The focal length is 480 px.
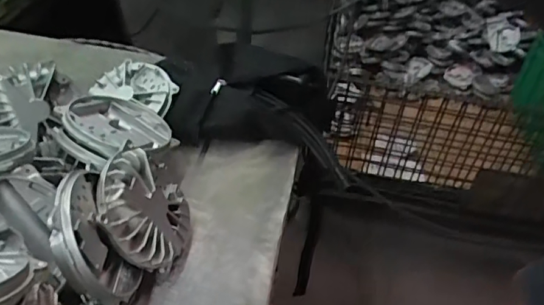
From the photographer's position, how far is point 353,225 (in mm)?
1621

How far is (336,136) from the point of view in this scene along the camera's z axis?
1502 millimetres

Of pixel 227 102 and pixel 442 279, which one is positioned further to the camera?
pixel 442 279

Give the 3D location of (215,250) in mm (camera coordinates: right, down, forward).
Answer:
(-56, 97, 476)

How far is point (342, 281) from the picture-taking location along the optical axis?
62.01 inches

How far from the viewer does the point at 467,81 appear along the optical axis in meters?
2.088

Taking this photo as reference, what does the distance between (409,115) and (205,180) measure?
3.182 feet

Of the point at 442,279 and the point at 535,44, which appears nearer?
the point at 442,279

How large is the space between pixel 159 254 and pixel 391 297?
1337 millimetres

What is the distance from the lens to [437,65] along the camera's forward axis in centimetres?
211.6

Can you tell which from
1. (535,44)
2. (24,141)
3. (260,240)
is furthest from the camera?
(535,44)

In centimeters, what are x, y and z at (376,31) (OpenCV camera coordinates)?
(46.0, -52.9, 211.4)

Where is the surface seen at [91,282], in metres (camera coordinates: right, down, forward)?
(-0.132, 0.095, 0.353)

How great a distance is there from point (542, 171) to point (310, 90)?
103.5cm

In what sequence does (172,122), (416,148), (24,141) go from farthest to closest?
(416,148) > (172,122) > (24,141)

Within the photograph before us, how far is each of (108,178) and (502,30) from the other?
7.001ft

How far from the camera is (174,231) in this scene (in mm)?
455

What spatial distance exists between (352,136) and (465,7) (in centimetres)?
107.0

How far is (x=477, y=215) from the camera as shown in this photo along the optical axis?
4.977ft

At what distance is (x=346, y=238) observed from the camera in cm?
160.7

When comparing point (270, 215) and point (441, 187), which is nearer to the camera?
point (270, 215)

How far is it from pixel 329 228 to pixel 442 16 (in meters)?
1.177

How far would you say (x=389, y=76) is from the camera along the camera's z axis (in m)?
2.030
